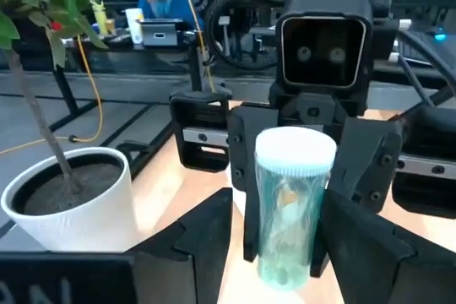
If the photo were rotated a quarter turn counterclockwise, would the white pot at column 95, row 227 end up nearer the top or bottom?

Bottom

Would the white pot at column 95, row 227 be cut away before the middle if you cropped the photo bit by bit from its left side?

Yes

